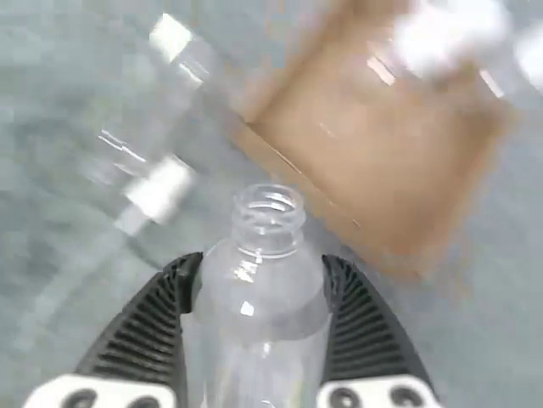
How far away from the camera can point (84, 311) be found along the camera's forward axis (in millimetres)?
245

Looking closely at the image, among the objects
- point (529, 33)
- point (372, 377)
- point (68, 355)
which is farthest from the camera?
point (529, 33)

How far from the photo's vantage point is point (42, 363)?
9.33 inches

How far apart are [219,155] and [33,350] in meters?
0.171

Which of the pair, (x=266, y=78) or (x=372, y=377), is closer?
(x=372, y=377)

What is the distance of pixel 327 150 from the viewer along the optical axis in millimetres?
305

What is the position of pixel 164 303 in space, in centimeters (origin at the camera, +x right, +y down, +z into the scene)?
(-3.2, 2.7, 10.6)

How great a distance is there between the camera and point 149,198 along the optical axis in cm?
26.2

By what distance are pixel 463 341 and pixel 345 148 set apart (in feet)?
0.579

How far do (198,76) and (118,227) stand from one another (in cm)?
12.0

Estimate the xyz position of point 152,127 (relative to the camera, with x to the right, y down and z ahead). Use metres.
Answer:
(-0.088, -0.053, 0.267)

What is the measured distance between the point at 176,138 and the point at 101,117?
5.0cm

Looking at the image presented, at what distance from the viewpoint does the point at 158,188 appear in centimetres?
26.4

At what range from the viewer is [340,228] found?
291 mm

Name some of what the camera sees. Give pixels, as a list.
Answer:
- uncapped bottle (265, 281)

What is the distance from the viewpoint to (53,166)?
25.1cm

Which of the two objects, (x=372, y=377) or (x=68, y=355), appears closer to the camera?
(x=372, y=377)

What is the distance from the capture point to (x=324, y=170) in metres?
0.302
